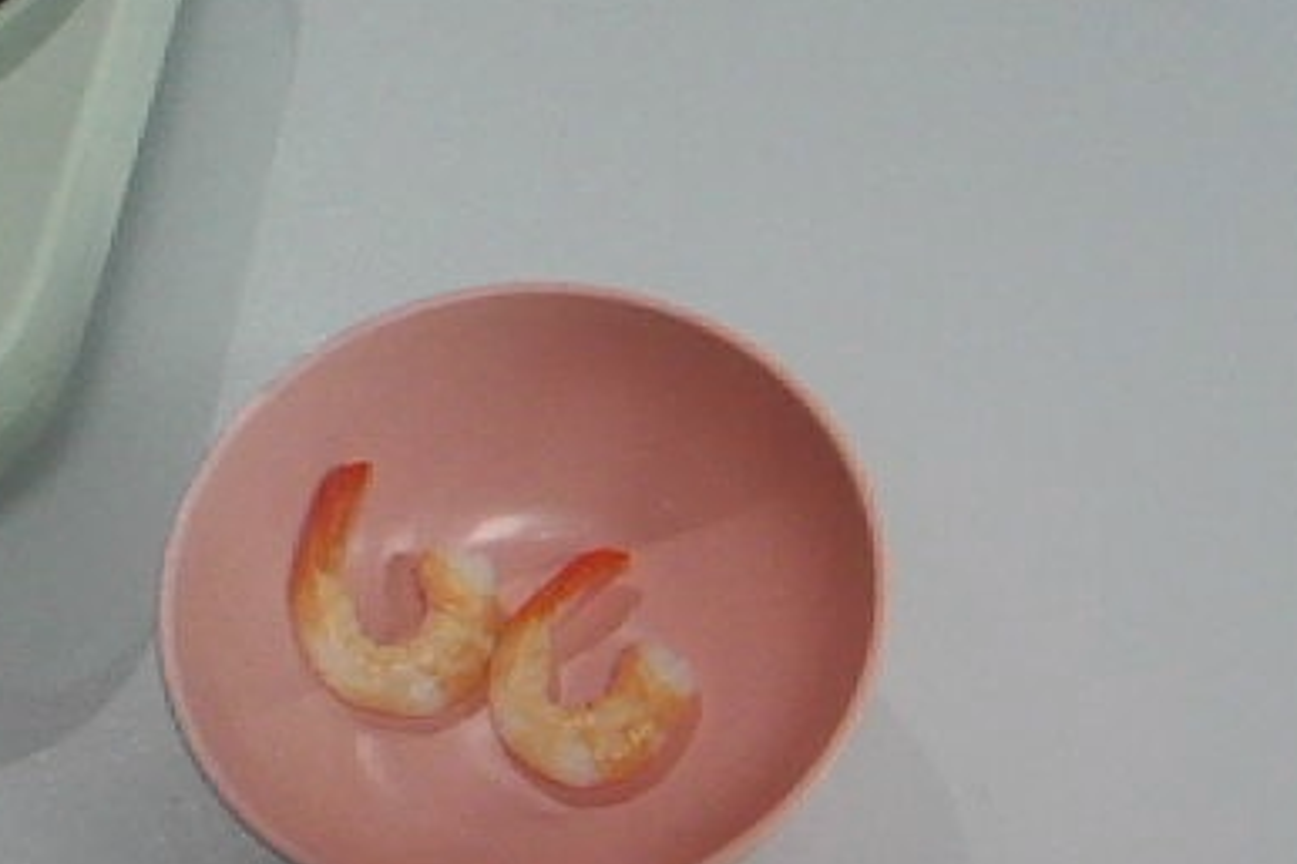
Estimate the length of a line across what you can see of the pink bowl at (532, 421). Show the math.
True size ~ 13.2 cm
Edge pixels: (162, 606), (882, 606)
Size in pixels = 882 - 162 = 720 px
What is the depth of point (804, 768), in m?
0.289
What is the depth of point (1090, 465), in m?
0.385
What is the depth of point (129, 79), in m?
0.384
